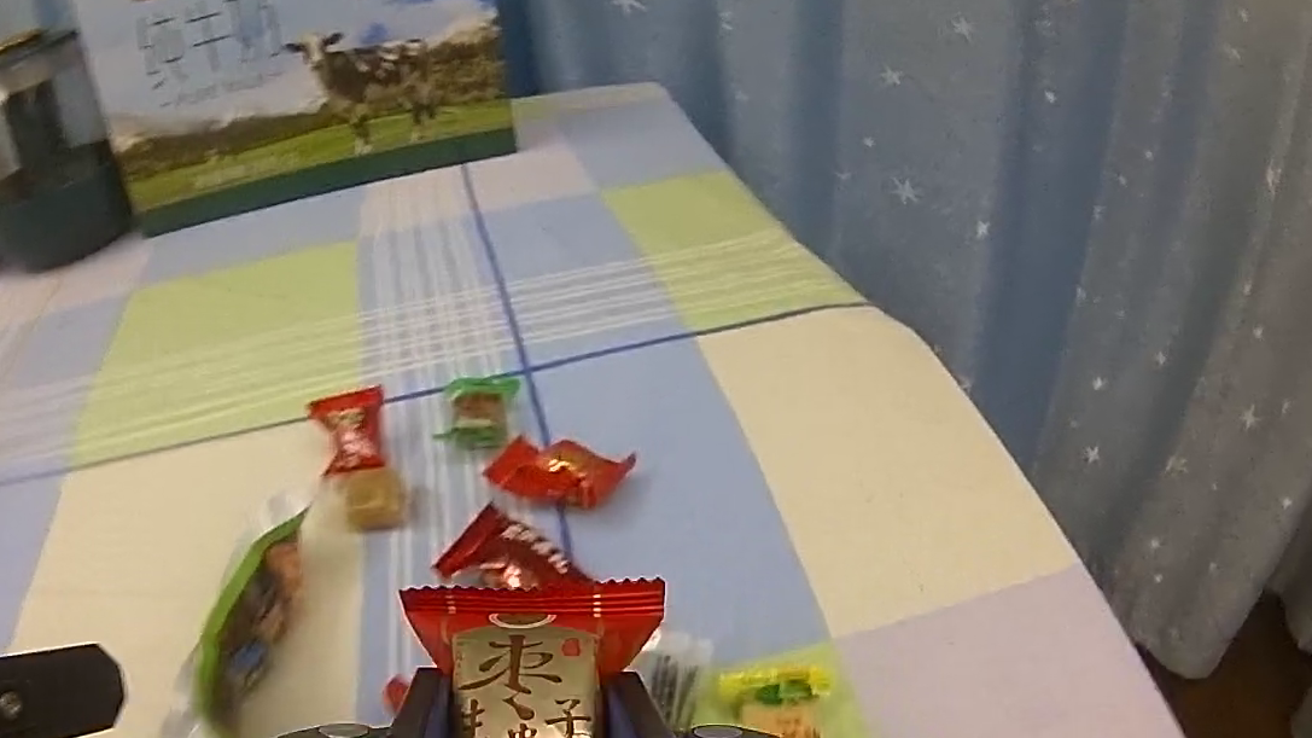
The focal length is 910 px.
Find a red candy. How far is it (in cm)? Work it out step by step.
Position in the image: (565, 472)
Endpoints: (493, 460), (621, 480)
Span in pixels = √((621 - 493)² + (480 - 460)²) = 130 px
True span ≈ 4.6 cm
Depth = focal length × true span / span in pixels = 910 × 4.6 / 130 = 32.2 cm
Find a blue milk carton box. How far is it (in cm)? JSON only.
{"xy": [303, 47], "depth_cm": 53.1}
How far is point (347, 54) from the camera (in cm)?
53.8
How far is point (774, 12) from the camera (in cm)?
67.3
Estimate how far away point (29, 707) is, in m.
0.15
